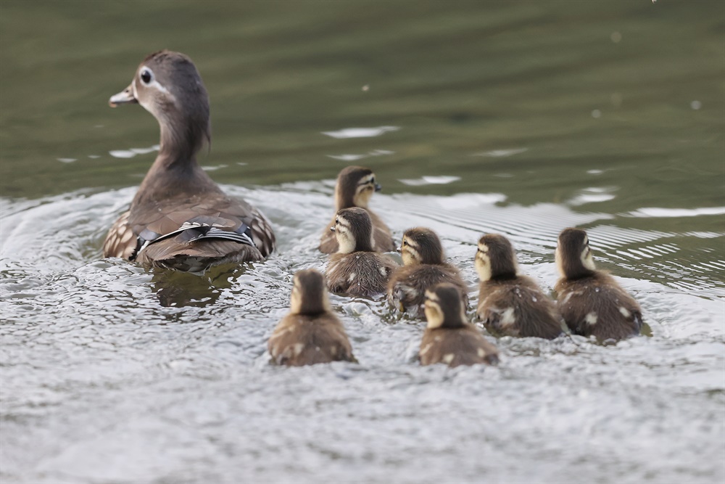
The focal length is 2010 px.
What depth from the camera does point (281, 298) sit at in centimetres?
1083

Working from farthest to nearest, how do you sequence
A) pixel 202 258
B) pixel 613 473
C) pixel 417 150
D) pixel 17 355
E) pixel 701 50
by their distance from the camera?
1. pixel 701 50
2. pixel 417 150
3. pixel 202 258
4. pixel 17 355
5. pixel 613 473

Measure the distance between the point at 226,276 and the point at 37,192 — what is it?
14.3ft

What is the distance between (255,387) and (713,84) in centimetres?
1177

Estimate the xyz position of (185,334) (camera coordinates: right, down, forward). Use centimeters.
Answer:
(-85, 44, 962)

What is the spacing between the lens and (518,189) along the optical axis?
15.6 meters

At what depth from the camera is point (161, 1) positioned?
22453 mm

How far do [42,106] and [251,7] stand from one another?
413cm

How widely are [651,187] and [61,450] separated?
27.8ft

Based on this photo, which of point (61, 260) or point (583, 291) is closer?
point (583, 291)

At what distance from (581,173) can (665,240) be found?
9.33 ft

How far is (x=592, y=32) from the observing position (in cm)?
2177

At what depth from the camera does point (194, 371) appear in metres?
8.70

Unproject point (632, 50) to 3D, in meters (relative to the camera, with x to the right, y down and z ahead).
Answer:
(2.82, -2.00, 20.94)

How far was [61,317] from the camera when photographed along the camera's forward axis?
10.1 meters

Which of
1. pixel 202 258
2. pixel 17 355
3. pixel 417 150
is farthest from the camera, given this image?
pixel 417 150

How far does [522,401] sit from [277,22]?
1435cm

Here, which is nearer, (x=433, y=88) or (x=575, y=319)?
(x=575, y=319)

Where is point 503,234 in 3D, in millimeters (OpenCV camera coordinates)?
(978, -55, 13906)

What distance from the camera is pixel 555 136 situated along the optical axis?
688 inches

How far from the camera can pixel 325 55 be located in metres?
20.8

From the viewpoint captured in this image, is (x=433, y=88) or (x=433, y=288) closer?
(x=433, y=288)

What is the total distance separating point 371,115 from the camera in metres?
18.6
